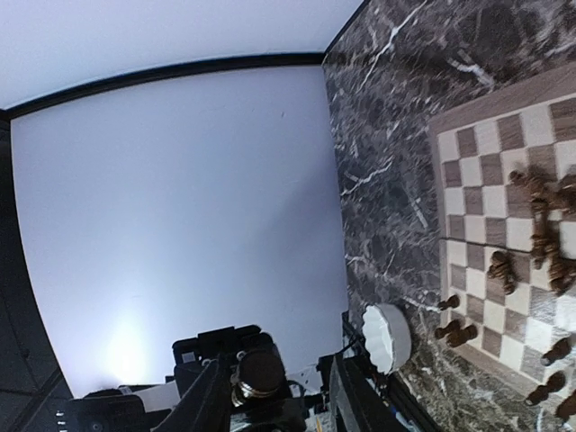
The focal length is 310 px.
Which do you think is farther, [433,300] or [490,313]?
[433,300]

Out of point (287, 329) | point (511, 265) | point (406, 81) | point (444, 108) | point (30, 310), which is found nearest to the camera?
point (511, 265)

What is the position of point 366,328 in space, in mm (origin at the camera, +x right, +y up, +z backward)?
(175, -222, -575)

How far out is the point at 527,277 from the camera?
0.676 ft

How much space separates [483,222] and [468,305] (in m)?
0.099

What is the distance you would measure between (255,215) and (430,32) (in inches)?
23.11

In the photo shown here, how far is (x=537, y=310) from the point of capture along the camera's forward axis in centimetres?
19.3

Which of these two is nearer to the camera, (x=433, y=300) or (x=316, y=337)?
(x=433, y=300)

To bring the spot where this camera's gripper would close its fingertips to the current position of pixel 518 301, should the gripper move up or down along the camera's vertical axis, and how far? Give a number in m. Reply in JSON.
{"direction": "down", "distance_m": 0.025}

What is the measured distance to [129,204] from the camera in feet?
2.423

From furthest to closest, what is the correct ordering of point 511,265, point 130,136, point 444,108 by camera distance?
point 130,136 → point 444,108 → point 511,265

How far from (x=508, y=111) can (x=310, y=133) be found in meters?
0.605

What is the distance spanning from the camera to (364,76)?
516mm

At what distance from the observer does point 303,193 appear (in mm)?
798

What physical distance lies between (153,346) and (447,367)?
2.459 ft

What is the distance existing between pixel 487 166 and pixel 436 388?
35.3 cm

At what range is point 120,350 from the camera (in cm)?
76.8

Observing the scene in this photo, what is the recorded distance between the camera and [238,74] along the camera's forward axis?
2.452ft

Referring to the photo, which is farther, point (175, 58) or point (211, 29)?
point (175, 58)

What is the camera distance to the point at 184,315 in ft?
2.577

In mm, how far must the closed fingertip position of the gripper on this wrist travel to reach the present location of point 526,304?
250

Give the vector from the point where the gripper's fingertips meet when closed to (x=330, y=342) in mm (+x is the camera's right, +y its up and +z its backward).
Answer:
(151, -319, -760)

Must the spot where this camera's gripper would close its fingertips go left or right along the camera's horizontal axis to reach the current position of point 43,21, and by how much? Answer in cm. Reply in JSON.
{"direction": "left", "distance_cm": 40.0}

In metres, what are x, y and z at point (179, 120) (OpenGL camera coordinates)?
(-0.257, 0.248, -0.737)

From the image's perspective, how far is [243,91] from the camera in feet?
2.472

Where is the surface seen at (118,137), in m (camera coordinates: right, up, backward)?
(-0.424, 0.209, -0.718)

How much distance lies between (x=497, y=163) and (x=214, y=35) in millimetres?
591
